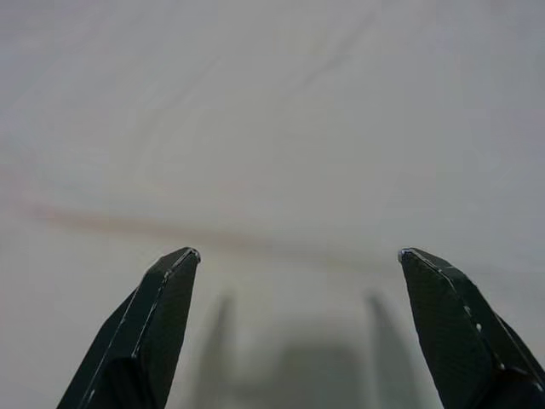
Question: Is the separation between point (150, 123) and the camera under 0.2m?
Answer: nope

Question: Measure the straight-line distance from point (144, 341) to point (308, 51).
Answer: The distance is about 269mm.

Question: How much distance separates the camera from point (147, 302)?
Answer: It's about 75mm away.

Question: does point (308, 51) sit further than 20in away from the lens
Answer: nope

